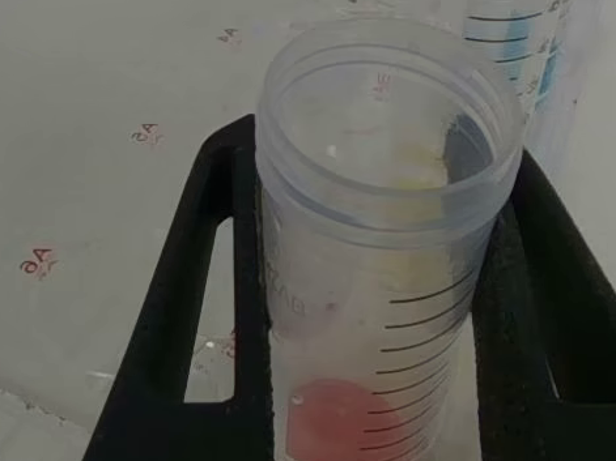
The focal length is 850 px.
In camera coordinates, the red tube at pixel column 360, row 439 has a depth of 129 millimetres.
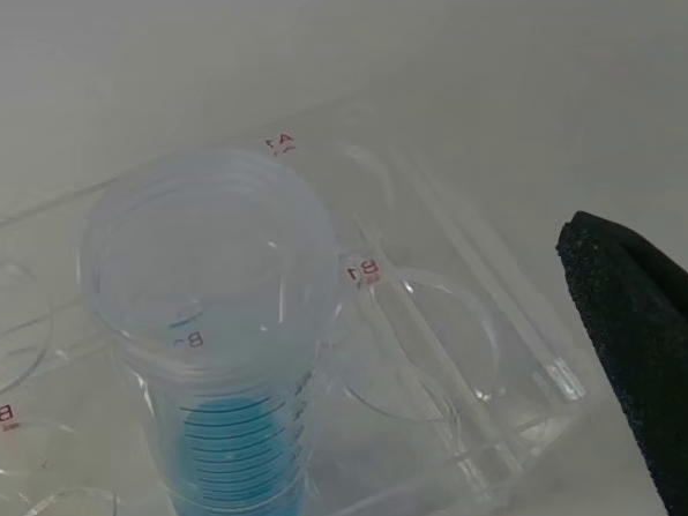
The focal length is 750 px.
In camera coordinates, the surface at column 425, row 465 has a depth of 205 millimetres.
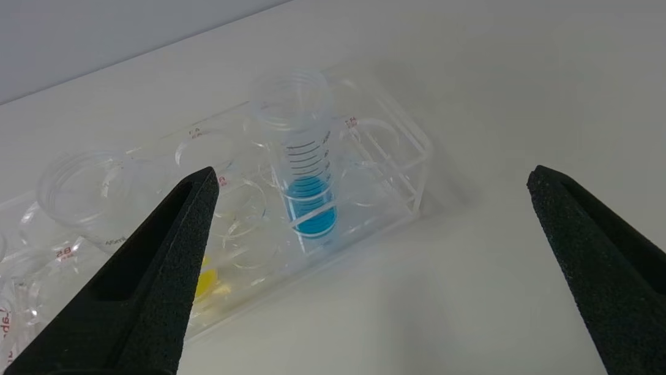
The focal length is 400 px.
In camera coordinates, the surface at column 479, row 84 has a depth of 327 millimetres.
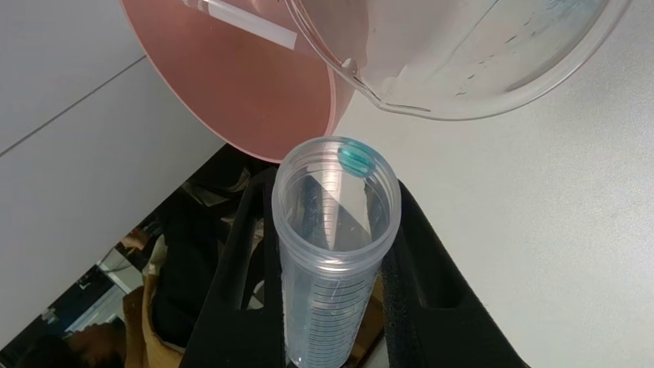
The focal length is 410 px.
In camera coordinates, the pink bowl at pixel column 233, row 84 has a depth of 275 millimetres.
